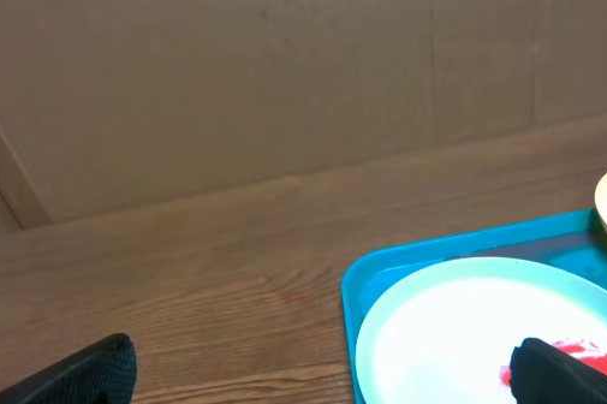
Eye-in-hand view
Would the turquoise tray seen at x=561, y=241 sit on the right once the photo is rotated through 180 degrees? -> no
Which side of the image centre is crowded by the plate seen at x=447, y=322, left or right? -> right
